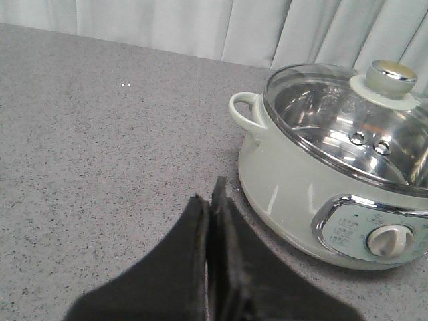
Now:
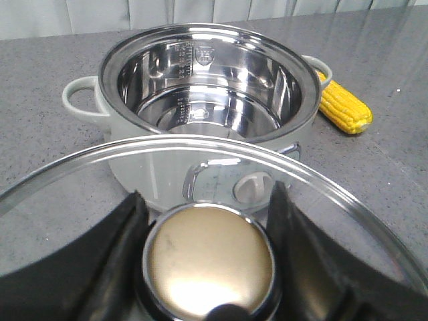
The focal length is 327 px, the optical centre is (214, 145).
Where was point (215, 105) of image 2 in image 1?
[348, 153]
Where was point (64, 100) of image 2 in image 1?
[231, 105]
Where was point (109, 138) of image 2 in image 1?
[255, 149]
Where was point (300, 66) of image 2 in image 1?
out of view
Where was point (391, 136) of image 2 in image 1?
out of view
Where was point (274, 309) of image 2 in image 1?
out of view
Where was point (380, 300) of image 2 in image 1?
on the gripper
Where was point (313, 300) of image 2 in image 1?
out of view
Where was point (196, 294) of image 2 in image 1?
out of view
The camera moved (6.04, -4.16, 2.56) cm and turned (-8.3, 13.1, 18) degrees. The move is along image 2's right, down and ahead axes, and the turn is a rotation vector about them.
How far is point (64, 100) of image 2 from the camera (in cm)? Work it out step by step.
Same point in image 1: (231, 105)
Lens distortion: small
Without the rotation = (231, 105) rotated by (8.3, -13.1, -18) degrees = (134, 64)
Shift in x = 134 - 64 = 70 px
Pixels from centre = 134 - 214 = -80 px
Depth = (focal length · move right - pixels from centre · move ahead) / shift = (327 · 6.04 - (-80) · 2.56) / 70 = (1975.08 - (-204.8)) / 70 = 2179.88 / 70 = 31.1 cm
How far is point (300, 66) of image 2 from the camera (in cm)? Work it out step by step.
Same point in image 1: out of view, so can't triangulate
Estimated depth ≈ 38.2 cm
